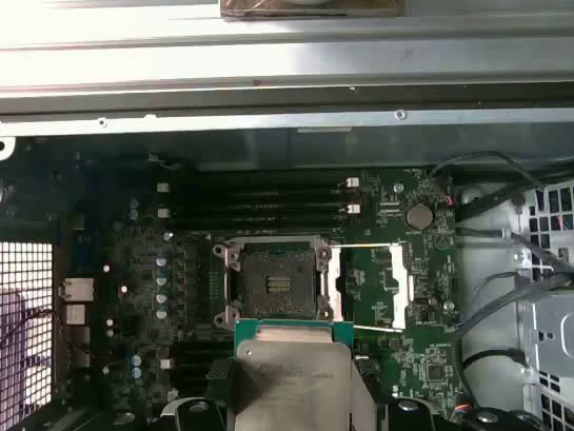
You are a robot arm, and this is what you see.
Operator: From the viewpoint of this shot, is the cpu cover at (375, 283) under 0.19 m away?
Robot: No
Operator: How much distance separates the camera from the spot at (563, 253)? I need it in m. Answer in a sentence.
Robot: The picture puts the spot at (563, 253) at a depth of 0.308 m.
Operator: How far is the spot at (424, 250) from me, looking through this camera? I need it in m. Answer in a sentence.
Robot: The spot at (424, 250) lies at roughly 0.339 m from the camera.
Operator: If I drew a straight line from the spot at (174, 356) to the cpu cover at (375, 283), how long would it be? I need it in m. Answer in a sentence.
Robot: From the spot at (174, 356) to the cpu cover at (375, 283) it is 0.167 m.
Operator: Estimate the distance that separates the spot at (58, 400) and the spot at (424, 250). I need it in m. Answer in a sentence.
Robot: Between the spot at (58, 400) and the spot at (424, 250), the distance is 0.299 m.
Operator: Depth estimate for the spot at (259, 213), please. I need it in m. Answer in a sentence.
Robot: Relative to the camera, the spot at (259, 213) sits at a depth of 0.337 m.
